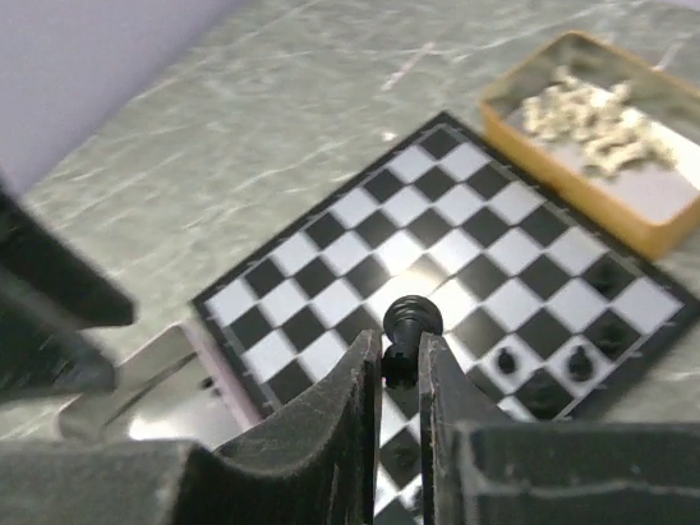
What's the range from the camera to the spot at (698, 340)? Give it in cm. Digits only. 34.5
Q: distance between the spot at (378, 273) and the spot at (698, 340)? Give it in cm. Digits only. 23.4
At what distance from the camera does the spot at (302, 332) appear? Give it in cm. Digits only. 43.0
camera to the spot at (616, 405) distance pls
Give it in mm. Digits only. 342
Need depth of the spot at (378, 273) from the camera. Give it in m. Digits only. 0.434
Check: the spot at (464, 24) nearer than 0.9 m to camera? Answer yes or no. Yes
